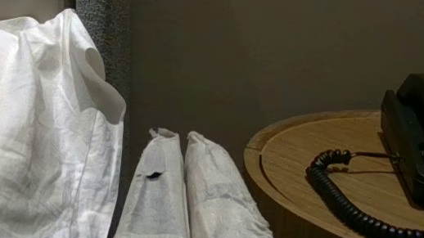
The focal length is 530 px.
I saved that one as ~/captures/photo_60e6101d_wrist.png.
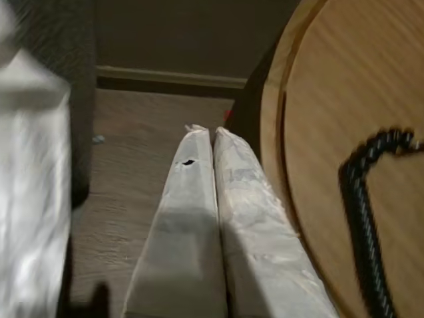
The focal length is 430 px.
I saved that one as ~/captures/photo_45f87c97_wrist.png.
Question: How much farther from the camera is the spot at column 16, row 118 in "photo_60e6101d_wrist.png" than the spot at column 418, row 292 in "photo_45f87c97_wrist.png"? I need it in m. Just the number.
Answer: 0.119

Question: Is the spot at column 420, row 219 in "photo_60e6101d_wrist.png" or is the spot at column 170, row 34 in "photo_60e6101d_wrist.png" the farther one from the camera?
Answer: spot at column 170, row 34 in "photo_60e6101d_wrist.png"

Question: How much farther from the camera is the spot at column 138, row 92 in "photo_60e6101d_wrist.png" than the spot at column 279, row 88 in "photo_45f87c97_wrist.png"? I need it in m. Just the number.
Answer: 0.504

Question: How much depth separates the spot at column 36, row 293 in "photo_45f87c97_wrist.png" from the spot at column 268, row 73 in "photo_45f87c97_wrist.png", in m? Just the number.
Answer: 0.054

